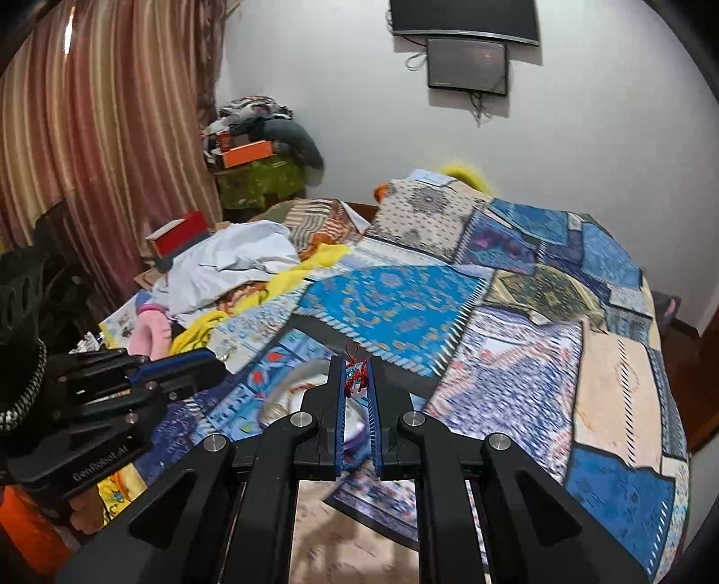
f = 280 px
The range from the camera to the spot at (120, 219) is 45.4 inches.
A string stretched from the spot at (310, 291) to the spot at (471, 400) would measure 10.4 inches.
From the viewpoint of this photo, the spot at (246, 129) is 50.9 inches away.
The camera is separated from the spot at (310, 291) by 15.9 inches.
